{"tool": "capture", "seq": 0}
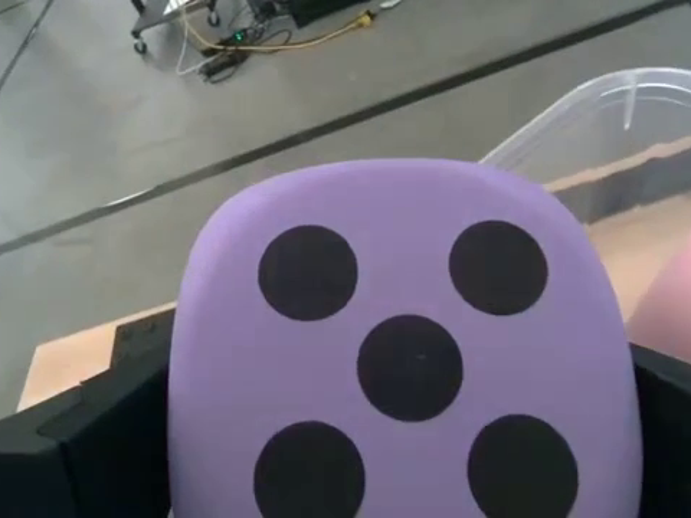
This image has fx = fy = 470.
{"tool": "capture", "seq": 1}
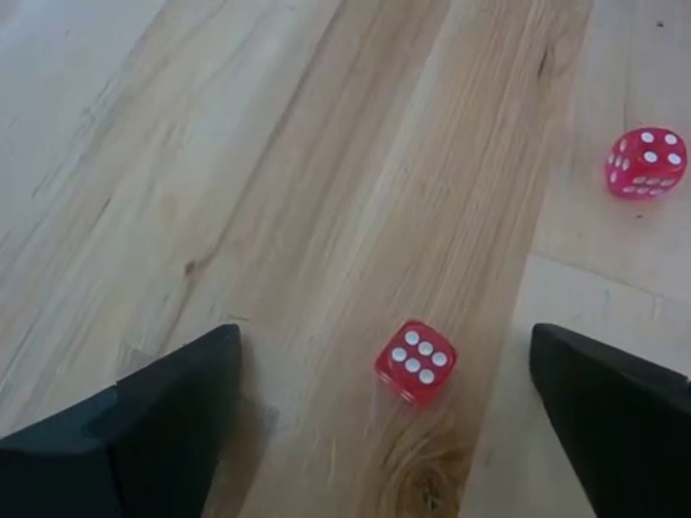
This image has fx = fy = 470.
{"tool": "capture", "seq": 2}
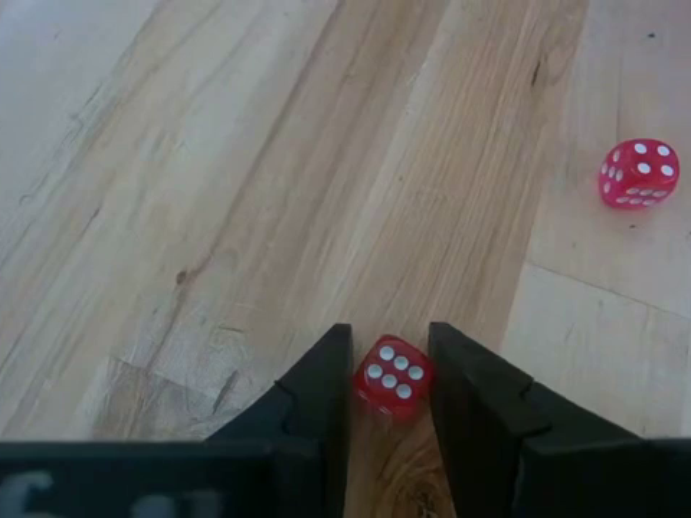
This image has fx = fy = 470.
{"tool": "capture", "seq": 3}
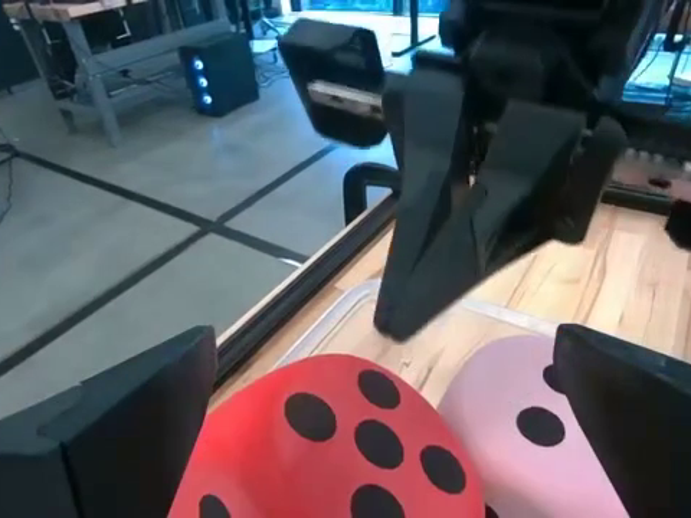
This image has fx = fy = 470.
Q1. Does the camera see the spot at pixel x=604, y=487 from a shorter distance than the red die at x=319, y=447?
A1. No

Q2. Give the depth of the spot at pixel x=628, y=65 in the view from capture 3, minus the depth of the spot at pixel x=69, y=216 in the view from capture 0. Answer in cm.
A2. -194.3 cm

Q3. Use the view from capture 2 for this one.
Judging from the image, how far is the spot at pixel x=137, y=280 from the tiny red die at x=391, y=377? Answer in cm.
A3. 6.6 cm

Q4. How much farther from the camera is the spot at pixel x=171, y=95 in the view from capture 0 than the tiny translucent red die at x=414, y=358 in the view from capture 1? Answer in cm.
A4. 237.4 cm

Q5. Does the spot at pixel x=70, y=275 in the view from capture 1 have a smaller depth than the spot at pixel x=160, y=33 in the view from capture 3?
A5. Yes

